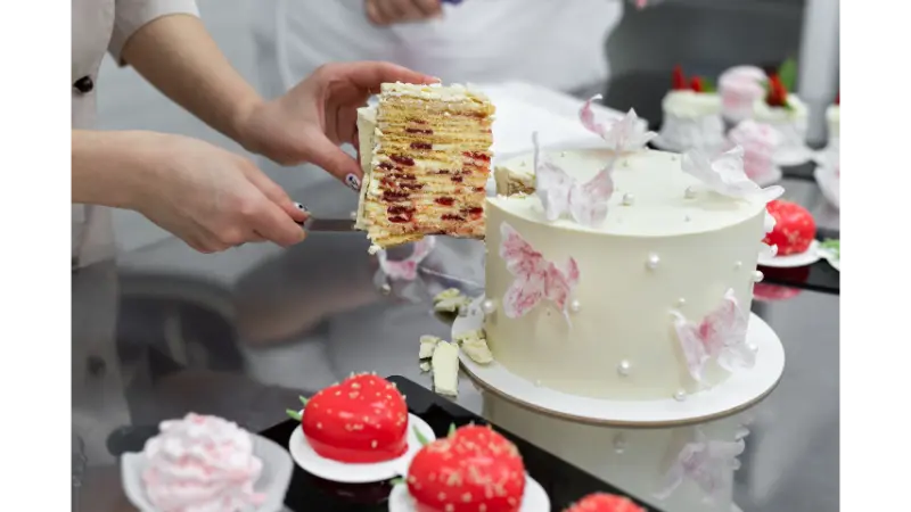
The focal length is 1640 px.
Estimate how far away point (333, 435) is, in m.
1.06
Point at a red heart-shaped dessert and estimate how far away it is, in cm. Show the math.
Location: (358, 421)
Edges: (301, 422), (407, 420)
Size in pixels = sqrt((407 - 301)**2 + (422 - 420)**2) = 106 px
Actual size ~ 6.9 cm
Depth = focal length * actual size / size in pixels = 1640 * 6.9 / 106 = 106.8 cm
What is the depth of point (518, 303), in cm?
116.3
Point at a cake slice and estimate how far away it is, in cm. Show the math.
Location: (424, 163)
Edges: (404, 242), (442, 87)
Size in pixels = sqrt((442 - 404)**2 + (242 - 87)**2) = 160 px
Actual size ~ 12.0 cm
Depth = focal length * actual size / size in pixels = 1640 * 12.0 / 160 = 123.0 cm
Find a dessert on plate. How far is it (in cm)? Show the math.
Location: (624, 269)
Edges: (483, 305), (763, 234)
Size in pixels = sqrt((763 - 483)**2 + (305 - 234)**2) = 289 px
Actual size ~ 20.5 cm
Depth = focal length * actual size / size in pixels = 1640 * 20.5 / 289 = 116.3 cm
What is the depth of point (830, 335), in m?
1.30
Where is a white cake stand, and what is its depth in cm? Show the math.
Location: (634, 411)
Edges: (466, 372), (773, 388)
Size in pixels = sqrt((773 - 466)**2 + (388 - 372)**2) = 307 px
Actual size ~ 21.9 cm
Depth = focal length * actual size / size in pixels = 1640 * 21.9 / 307 = 117.0 cm
